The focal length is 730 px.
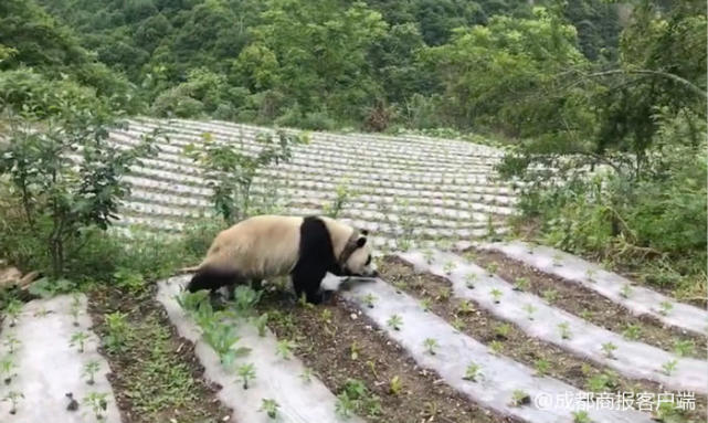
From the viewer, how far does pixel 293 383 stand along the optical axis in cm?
364

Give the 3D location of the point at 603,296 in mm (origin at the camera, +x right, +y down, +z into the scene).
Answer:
(1625, 554, 4746)

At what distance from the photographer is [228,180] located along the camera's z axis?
18.1 ft

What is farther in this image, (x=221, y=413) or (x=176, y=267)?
(x=176, y=267)

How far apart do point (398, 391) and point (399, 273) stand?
170 centimetres

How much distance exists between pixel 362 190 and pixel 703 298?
15.6 feet

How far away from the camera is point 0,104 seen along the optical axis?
19.1 ft

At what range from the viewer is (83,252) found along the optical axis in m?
5.14

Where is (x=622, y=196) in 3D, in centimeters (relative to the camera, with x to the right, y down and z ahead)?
(219, -13, 595)

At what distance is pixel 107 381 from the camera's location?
3717 mm

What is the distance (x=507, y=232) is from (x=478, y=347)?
253cm

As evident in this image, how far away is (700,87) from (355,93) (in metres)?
18.4

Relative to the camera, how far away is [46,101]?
23.0 feet

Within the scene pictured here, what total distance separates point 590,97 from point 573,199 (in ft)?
2.92

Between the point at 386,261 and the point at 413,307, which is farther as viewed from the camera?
the point at 386,261

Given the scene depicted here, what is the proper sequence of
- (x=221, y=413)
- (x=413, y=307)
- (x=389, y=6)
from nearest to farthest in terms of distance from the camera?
(x=221, y=413) < (x=413, y=307) < (x=389, y=6)

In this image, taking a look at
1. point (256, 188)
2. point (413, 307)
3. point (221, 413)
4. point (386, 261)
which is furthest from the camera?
point (256, 188)

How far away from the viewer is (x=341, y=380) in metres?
3.72

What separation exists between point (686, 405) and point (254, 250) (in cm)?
256

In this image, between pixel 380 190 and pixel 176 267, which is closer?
pixel 176 267

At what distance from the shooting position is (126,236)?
571 cm

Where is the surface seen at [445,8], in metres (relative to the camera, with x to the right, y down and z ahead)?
(4.05, -8.98, 32.22)

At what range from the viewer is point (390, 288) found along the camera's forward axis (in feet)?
16.0
